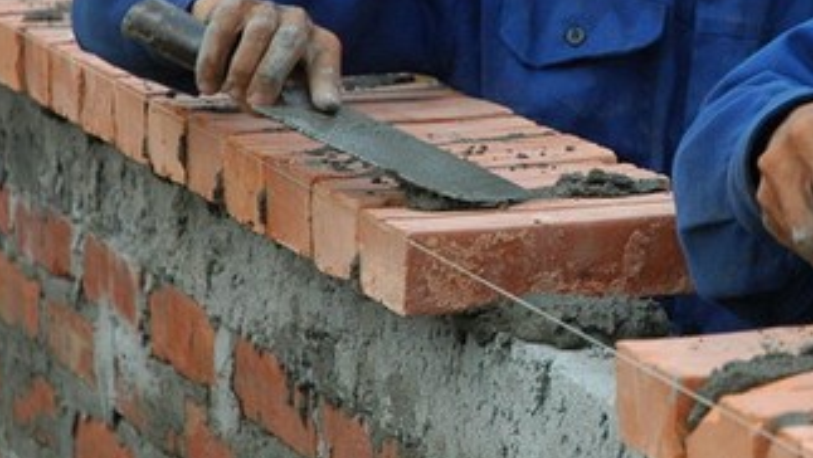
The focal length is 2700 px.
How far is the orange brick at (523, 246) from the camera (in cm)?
299.2
